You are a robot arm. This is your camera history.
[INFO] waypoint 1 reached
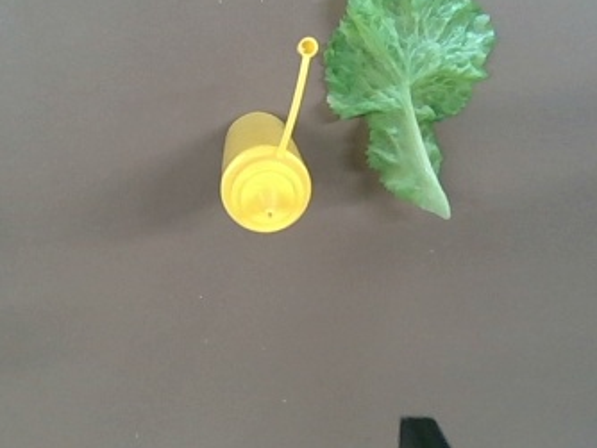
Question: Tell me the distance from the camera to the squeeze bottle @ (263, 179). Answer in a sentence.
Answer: Looking through the camera, the squeeze bottle @ (263, 179) is about 35cm away.

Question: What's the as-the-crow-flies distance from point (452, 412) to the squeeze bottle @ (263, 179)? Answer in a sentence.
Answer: In the real scene, point (452, 412) and the squeeze bottle @ (263, 179) are separated by 31cm, point to point.

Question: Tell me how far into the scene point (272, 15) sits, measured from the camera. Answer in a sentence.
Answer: Judging by eye, point (272, 15) is 47cm from the camera.

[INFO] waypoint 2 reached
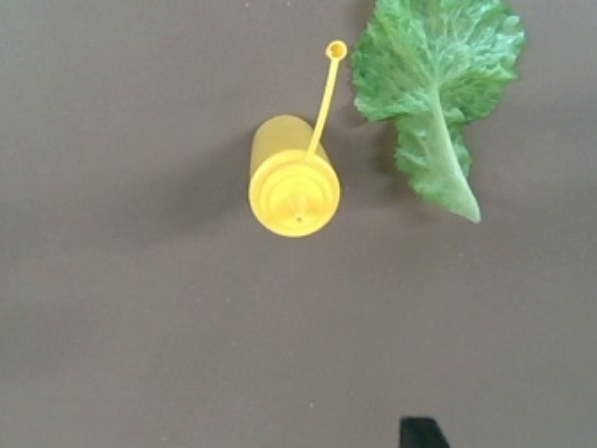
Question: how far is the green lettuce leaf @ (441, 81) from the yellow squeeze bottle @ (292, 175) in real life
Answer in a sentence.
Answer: From the yellow squeeze bottle @ (292, 175) to the green lettuce leaf @ (441, 81) it is 17cm.

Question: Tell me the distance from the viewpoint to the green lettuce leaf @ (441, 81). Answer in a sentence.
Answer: From the lens, the green lettuce leaf @ (441, 81) is about 47cm away.

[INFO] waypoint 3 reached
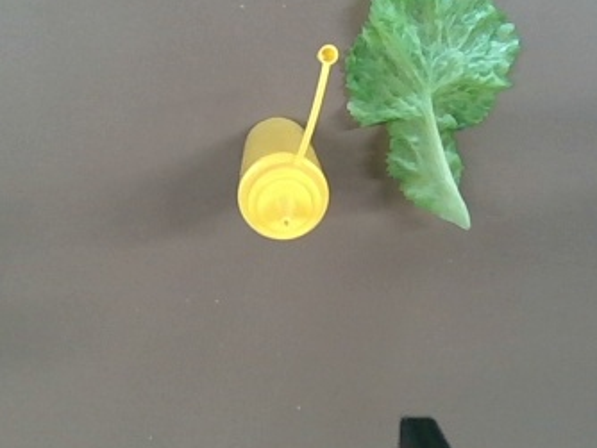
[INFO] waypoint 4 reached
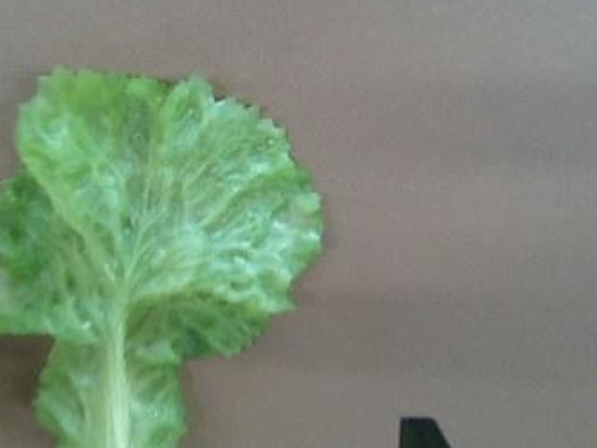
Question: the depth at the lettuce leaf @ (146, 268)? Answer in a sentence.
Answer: The lettuce leaf @ (146, 268) is at a depth of 23cm.

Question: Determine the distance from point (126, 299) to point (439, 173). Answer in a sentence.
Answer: Measured point to point, point (126, 299) and point (439, 173) are 12cm apart.

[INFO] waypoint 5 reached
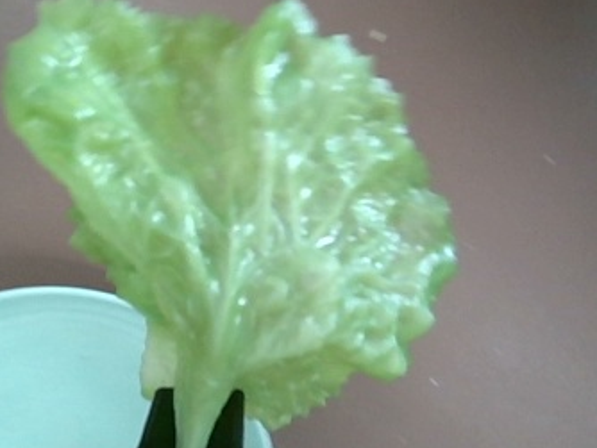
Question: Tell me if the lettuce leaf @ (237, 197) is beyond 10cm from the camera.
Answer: Yep.

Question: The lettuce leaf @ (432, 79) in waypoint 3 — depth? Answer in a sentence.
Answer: In camera coordinates, the lettuce leaf @ (432, 79) in waypoint 3 has a depth of 47cm.

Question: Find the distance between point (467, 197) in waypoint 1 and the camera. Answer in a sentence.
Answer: The range from the camera to point (467, 197) in waypoint 1 is 52cm.

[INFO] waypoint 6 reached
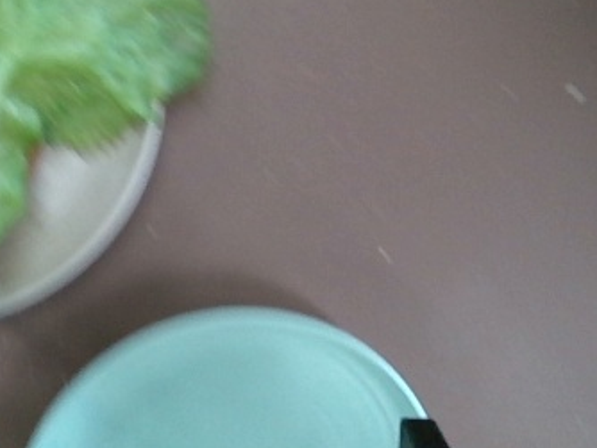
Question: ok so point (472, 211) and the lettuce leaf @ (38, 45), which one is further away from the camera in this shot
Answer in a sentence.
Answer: Checking point (472, 211) against the lettuce leaf @ (38, 45), the farther from the camera turns out to be point (472, 211).

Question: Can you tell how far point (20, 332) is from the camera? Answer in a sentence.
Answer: Point (20, 332) is at a depth of 31cm.

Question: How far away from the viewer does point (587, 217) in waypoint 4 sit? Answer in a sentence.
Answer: The distance from the camera to point (587, 217) in waypoint 4 is 26cm.

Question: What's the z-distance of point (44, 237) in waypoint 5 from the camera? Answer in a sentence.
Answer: Point (44, 237) in waypoint 5 has a depth from the camera of 31cm.

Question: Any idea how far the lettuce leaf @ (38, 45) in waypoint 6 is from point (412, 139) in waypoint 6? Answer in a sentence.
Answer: In the real scene, the lettuce leaf @ (38, 45) in waypoint 6 and point (412, 139) in waypoint 6 are separated by 18cm, point to point.

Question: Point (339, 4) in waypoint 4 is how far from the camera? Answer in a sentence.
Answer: The range from the camera to point (339, 4) in waypoint 4 is 23cm.

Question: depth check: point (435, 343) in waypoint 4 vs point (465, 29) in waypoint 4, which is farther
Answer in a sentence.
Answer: When point (435, 343) in waypoint 4 and point (465, 29) in waypoint 4 are compared by camera distance, the farther is point (435, 343) in waypoint 4.

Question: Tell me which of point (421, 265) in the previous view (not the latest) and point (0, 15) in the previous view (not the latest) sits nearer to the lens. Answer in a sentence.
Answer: Comparing point (421, 265) in the previous view (not the latest) and point (0, 15) in the previous view (not the latest), the smaller distance from the camera belongs to point (421, 265) in the previous view (not the latest).

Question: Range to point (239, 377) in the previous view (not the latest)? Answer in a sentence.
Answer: The range from the camera to point (239, 377) in the previous view (not the latest) is 15cm.

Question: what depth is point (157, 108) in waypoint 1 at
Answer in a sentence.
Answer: Relative to the camera, point (157, 108) in waypoint 1 sits at a depth of 48cm.

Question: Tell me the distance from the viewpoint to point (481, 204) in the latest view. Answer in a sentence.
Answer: The estimated depth of point (481, 204) in the latest view from the camera is 35cm.

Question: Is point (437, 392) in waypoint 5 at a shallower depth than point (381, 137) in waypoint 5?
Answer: Nope.

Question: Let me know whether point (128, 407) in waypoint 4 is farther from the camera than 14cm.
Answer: Yep.

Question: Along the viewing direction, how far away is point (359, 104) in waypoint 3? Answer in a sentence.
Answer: The estimated depth of point (359, 104) in waypoint 3 from the camera is 48cm.

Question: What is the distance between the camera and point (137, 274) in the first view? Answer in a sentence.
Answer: Judging by eye, point (137, 274) in the first view is 51cm from the camera.

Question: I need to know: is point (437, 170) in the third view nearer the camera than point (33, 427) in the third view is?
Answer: Yep.

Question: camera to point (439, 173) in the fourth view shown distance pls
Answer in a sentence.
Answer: Point (439, 173) in the fourth view shown has a depth from the camera of 25cm.

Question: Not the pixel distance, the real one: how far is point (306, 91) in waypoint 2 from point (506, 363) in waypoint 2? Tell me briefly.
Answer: Straight-line distance, point (306, 91) in waypoint 2 to point (506, 363) in waypoint 2: 26cm.

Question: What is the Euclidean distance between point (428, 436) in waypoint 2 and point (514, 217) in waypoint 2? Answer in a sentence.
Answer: The direct distance between point (428, 436) in waypoint 2 and point (514, 217) in waypoint 2 works out to 41cm.

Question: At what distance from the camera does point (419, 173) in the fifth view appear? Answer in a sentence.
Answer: The depth of point (419, 173) in the fifth view is 16cm.

